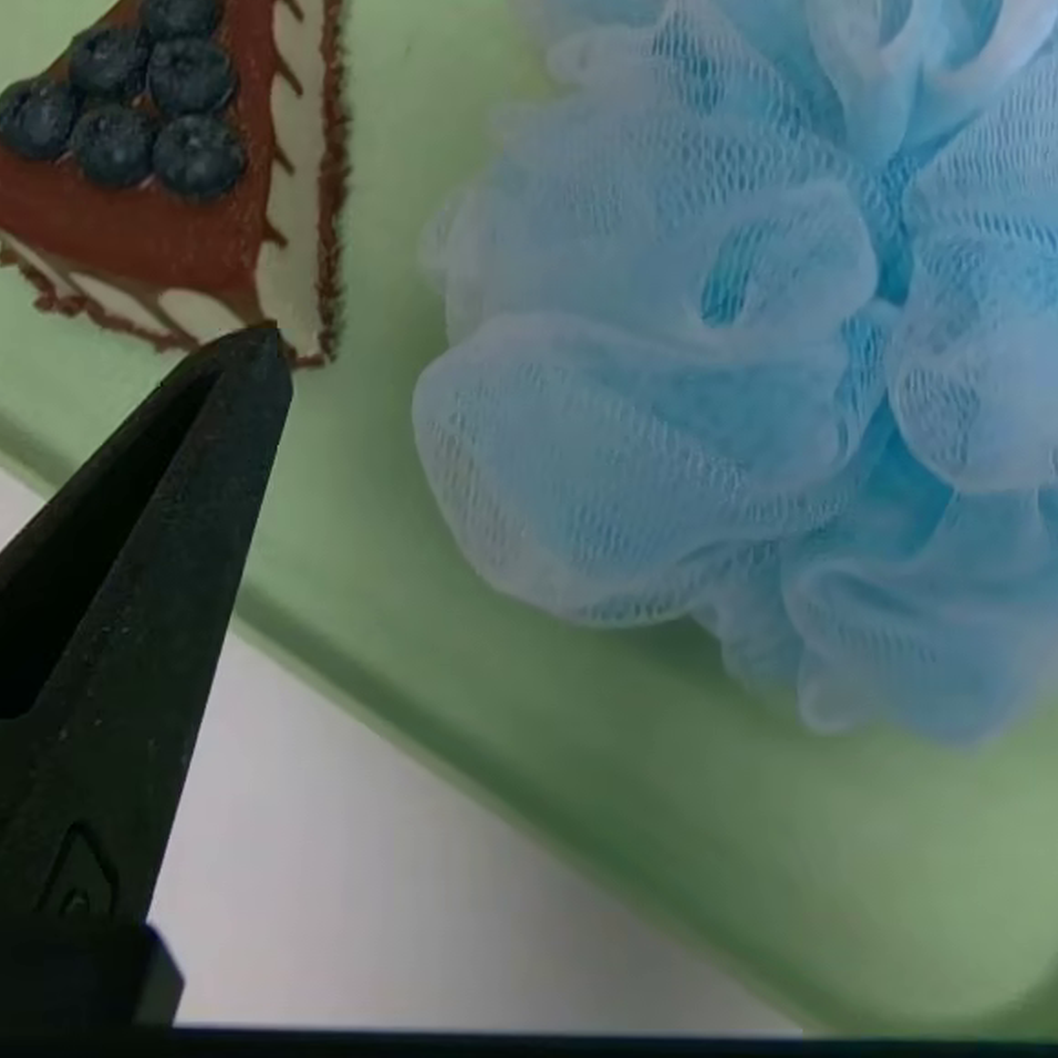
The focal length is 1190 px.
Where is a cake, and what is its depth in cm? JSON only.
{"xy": [174, 137], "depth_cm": 21.0}
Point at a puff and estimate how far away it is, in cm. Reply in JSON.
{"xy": [902, 274], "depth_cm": 14.8}
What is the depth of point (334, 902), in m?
0.229
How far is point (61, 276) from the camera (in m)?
0.230
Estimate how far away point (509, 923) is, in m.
0.226
